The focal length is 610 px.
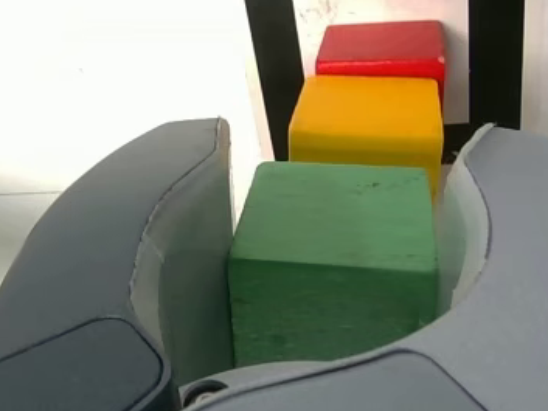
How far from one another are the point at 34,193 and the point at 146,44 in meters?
0.107

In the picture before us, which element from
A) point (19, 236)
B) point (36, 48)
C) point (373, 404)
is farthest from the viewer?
point (19, 236)

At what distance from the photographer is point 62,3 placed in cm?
23.9

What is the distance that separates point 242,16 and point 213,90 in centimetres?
3.5

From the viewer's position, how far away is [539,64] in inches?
8.80

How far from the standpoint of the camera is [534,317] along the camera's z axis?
0.221 feet

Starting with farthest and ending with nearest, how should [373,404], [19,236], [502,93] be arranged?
[19,236], [502,93], [373,404]

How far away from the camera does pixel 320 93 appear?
183mm

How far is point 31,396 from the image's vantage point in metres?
0.066

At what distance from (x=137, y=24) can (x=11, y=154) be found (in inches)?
3.96

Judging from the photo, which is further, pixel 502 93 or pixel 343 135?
pixel 502 93

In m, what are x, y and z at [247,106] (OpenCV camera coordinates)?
(-0.011, -0.042, 0.252)

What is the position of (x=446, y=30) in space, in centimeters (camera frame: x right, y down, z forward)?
(6.2, -6.4, 22.2)

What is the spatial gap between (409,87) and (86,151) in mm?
161

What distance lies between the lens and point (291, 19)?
228mm

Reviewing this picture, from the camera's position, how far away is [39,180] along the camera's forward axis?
0.963ft

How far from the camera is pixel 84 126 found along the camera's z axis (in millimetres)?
271

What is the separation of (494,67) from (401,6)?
41mm

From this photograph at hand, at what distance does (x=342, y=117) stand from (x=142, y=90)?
0.384ft

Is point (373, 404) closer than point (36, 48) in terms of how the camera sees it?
Yes

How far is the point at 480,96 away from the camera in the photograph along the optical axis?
234 millimetres

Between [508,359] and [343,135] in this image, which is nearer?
[508,359]

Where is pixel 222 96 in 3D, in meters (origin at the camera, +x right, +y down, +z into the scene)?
(-0.022, -0.045, 0.251)
